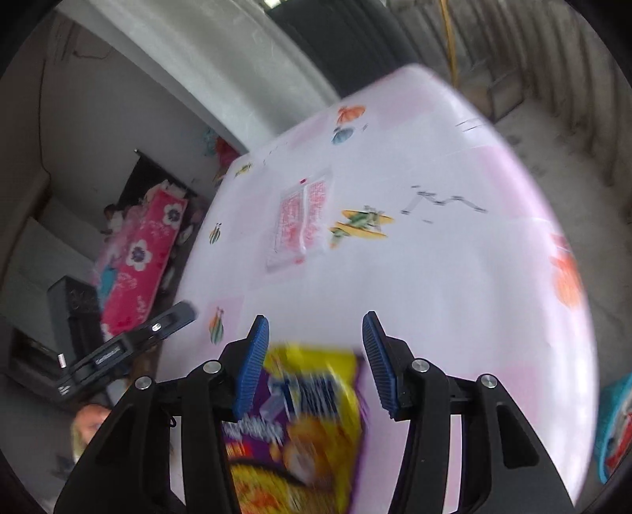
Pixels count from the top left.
- Find the real distance, not the image one, between the spot at pixel (174,175) and the spot at pixel (252,218).
- About 216.6 cm.
- Find the real distance, not the image one, between the spot at pixel (294,454) and the spot at pixel (204,238).
- About 45.5 cm.
- Find the real distance, not the image one, between the spot at pixel (149,288) and the spot at pixel (476,157).
- About 222.1 cm.
- Which one is more distant from the lens: the spot at pixel (149,288) or the spot at pixel (252,218)?
- The spot at pixel (149,288) is further away.
- camera-to-spot at pixel (191,274) minus camera-to-spot at pixel (294,454)?
- That's about 29.8 cm.
- What's the distance from my viewpoint to the spot at pixel (204,238)?
- It's 48.4 cm away.
- Along the viewing direction, how far away is the spot at pixel (476,157)?
- I'd say 18.1 cm.
- For this image, determine the depth of the spot at pixel (174,175).
- Roughly 197.6 cm.
